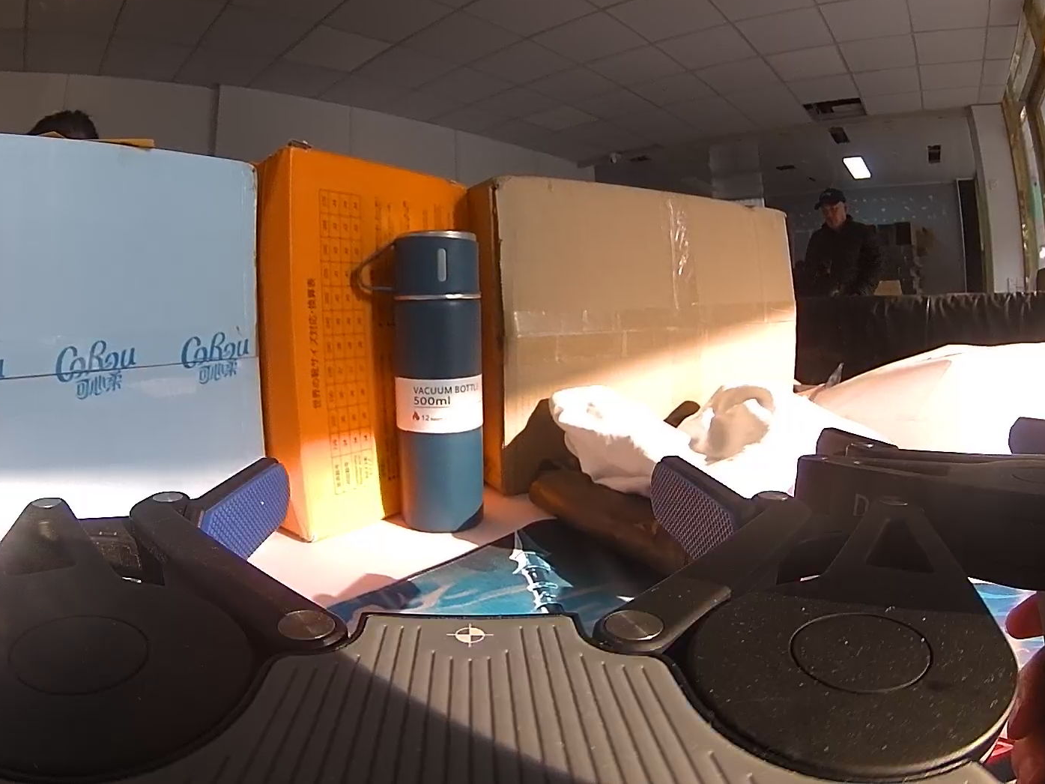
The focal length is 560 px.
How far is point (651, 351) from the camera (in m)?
0.53
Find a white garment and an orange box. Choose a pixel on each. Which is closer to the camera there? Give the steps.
White garment: at (763, 444), depth ≈ 31.6 cm
Orange box: at (326, 210), depth ≈ 40.1 cm
Compare the depths: 31.6 < 40.1
Closer: white garment
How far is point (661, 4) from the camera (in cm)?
280.6
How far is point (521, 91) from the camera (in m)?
4.29
